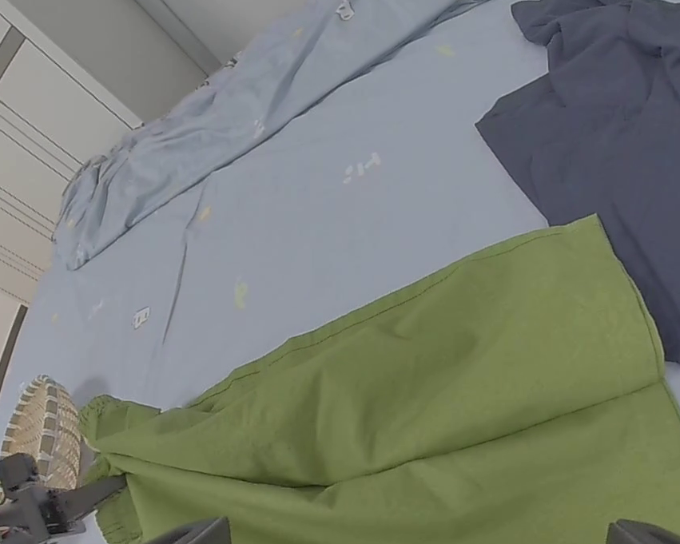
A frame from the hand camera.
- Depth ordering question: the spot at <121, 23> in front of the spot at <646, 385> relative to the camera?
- nope
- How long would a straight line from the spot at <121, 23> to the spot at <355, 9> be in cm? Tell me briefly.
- My estimate is 113.9 cm.
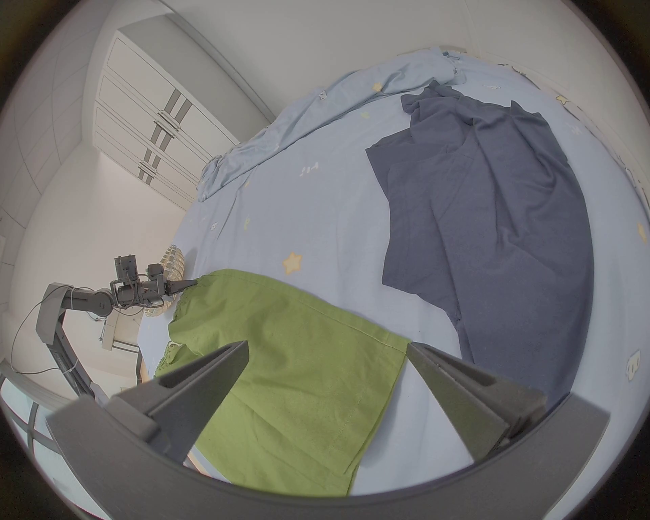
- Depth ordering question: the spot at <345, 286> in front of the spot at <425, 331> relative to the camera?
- nope
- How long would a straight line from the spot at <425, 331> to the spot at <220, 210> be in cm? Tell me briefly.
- My estimate is 70.7 cm.
